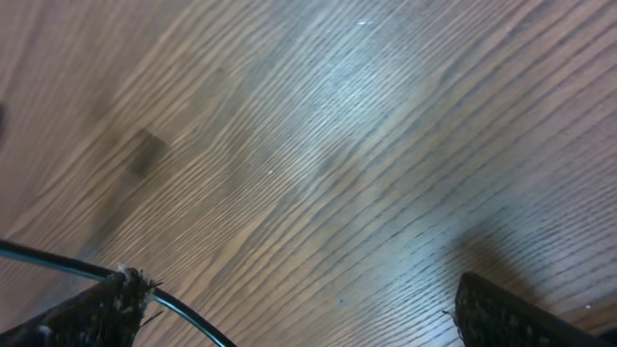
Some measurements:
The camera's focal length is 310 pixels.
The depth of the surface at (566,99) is 7.5 inches.
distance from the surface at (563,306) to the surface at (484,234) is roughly 2.8 inches
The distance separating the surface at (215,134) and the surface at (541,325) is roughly 9.3 inches.
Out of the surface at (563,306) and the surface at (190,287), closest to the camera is the surface at (563,306).
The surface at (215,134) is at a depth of 10.1 inches.
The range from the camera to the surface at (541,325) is 2.5 inches.
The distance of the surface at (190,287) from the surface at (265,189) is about 5.0 inches.
